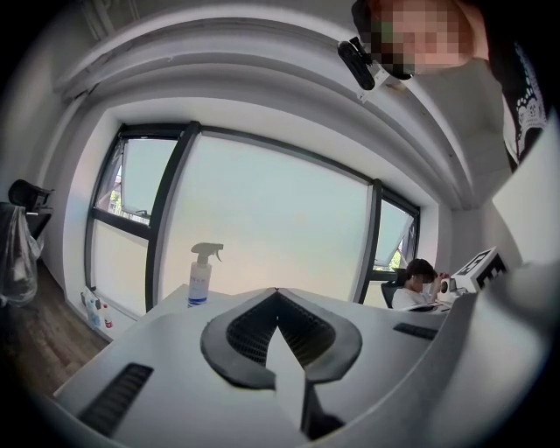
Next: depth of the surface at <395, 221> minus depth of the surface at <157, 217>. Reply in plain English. From the viewpoint, the surface at <395, 221> is farther than the surface at <157, 217> by approximately 58.1 centimetres.
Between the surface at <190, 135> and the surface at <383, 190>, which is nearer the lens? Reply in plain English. Depth-wise, of the surface at <383, 190> and the surface at <190, 135>, the nearer is the surface at <190, 135>.
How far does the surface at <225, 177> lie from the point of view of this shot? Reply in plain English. Seen from the camera, the surface at <225, 177> lies at a depth of 87.8 centimetres.
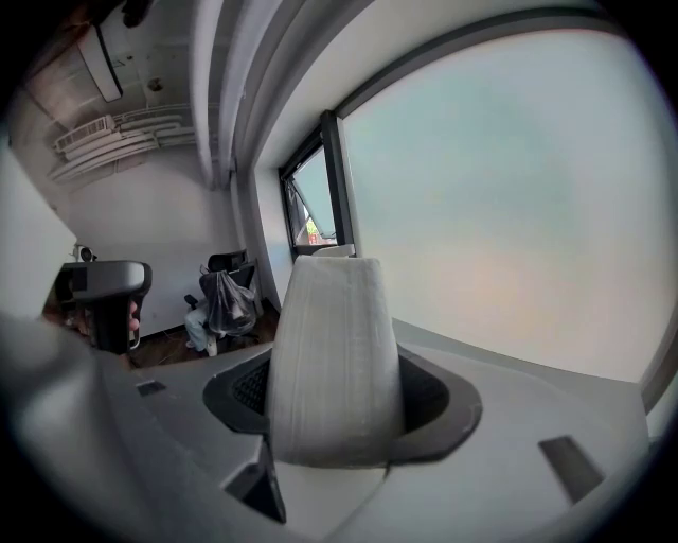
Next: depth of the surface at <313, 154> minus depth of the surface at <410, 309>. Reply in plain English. From the viewpoint, the surface at <313, 154> is farther than the surface at <410, 309> by approximately 21.6 centimetres.
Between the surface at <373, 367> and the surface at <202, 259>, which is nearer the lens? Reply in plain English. Depth-wise, of the surface at <202, 259> and the surface at <373, 367>, the nearer is the surface at <373, 367>.
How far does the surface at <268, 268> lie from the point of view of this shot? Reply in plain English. Seen from the camera, the surface at <268, 268> lies at a depth of 171.5 centimetres.
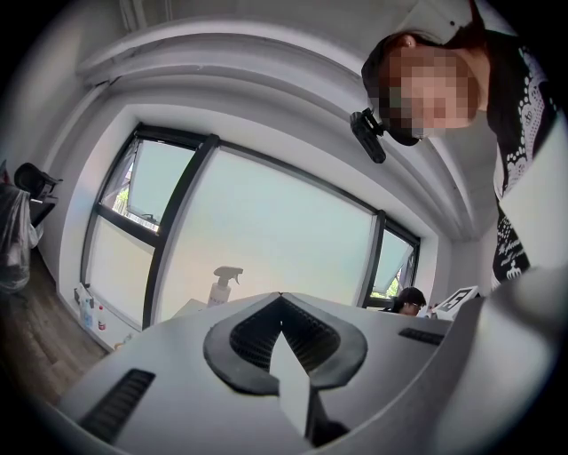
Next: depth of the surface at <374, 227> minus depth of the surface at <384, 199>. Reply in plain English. From the viewpoint, the surface at <374, 227> is farther than the surface at <384, 199> by approximately 18.7 centimetres.
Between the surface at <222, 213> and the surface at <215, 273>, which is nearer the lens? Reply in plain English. Depth-wise, of the surface at <215, 273> and the surface at <222, 213>, the nearer is the surface at <215, 273>.
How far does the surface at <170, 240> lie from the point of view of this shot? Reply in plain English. Seen from the camera, the surface at <170, 240> lies at a depth of 75.5 centimetres.
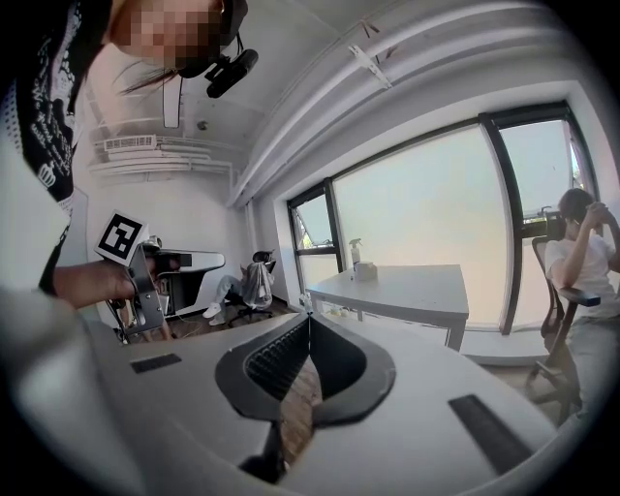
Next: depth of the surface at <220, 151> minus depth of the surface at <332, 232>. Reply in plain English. From the viewpoint, the surface at <220, 151> is farther than the surface at <332, 232> by approximately 60.4 centimetres.
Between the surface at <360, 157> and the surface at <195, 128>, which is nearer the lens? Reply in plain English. Depth-wise, of the surface at <195, 128> and the surface at <360, 157>, the nearer is the surface at <360, 157>.
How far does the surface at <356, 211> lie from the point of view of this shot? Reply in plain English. Seen from the camera, the surface at <356, 211> lies at a depth of 155.8 centimetres.
